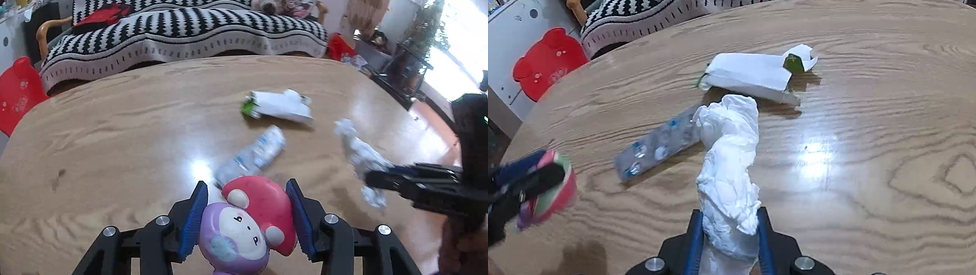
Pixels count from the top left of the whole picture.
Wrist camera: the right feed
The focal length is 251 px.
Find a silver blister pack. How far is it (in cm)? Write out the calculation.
Location: (659, 149)
Opposite edges: (653, 129), (669, 157)
Span in the image = sqrt((669 - 653)^2 + (157 - 129)^2) = 32 px
True span: about 3.2 cm
Distance = focal length * true span / span in the image = 251 * 3.2 / 32 = 25.1 cm
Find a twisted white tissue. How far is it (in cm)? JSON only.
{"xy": [728, 185], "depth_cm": 11.3}
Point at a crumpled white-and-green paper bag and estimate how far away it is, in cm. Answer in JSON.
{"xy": [753, 77], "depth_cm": 23.9}
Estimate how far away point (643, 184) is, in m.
0.239
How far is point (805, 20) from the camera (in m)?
0.330
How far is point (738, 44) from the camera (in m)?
0.337
